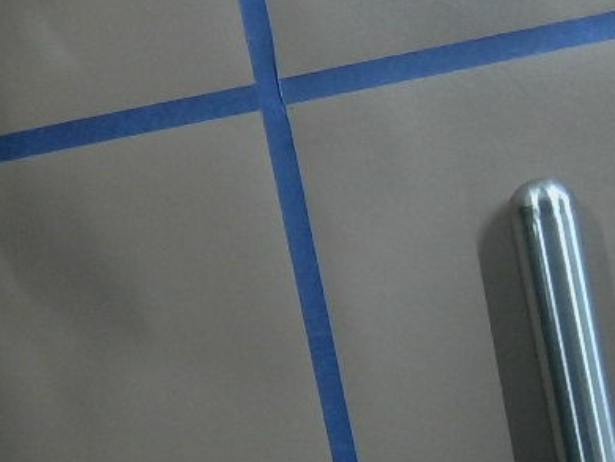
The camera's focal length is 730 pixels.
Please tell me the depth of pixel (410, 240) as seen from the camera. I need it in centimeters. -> 28.0 centimeters
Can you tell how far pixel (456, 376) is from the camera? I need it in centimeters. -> 28.1 centimeters
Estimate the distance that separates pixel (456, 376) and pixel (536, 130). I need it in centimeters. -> 9.9 centimeters
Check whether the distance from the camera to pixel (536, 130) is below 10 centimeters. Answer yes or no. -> no
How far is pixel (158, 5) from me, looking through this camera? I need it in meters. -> 0.282 meters
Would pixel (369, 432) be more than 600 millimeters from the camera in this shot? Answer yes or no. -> no
